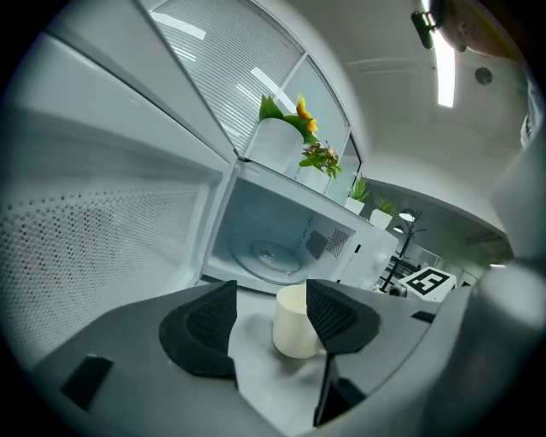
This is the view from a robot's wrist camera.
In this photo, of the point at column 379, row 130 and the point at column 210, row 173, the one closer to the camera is the point at column 210, row 173.
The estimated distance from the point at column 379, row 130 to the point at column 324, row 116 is 198.3 cm.
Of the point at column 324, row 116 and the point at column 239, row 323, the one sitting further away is the point at column 324, row 116.
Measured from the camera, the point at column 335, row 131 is 126.0 cm away.
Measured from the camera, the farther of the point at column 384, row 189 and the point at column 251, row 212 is the point at column 384, row 189.
